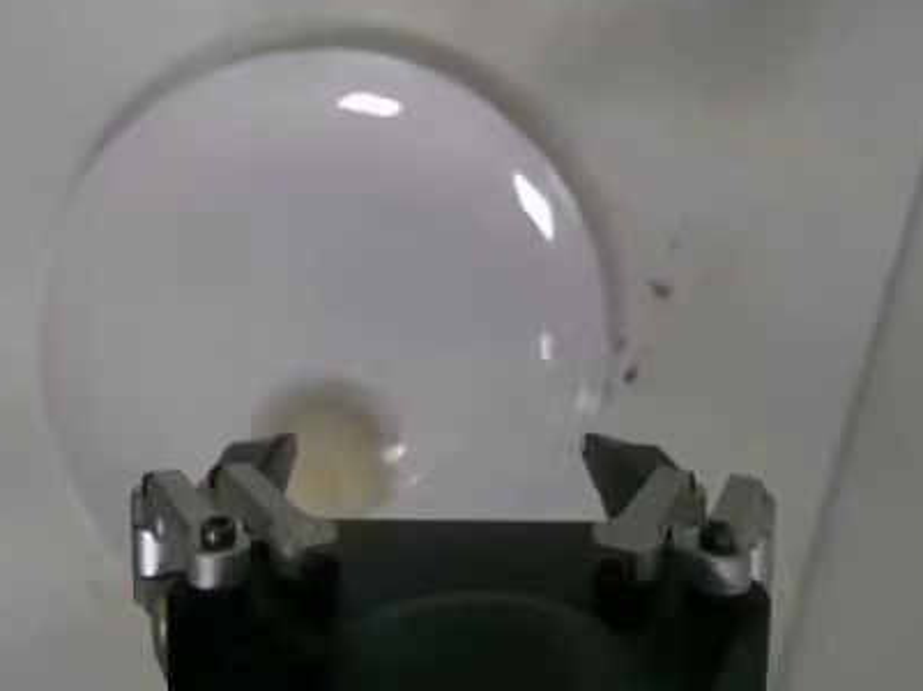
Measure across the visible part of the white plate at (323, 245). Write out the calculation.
Real size ≈ 29.8 cm
Edges: (48, 307), (599, 274)
Size in the image = √((599 - 48)² + (307 - 274)²) = 552 px
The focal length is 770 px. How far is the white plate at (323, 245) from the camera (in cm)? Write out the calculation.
Depth = focal length × real size / size in the image = 770 × 29.8 / 552 = 41.6 cm
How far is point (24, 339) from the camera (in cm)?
41.1
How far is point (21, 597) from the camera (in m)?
0.42
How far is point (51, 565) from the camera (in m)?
0.42
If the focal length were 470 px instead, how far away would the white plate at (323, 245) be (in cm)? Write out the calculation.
Depth = focal length × real size / size in the image = 470 × 29.8 / 552 = 25.4 cm
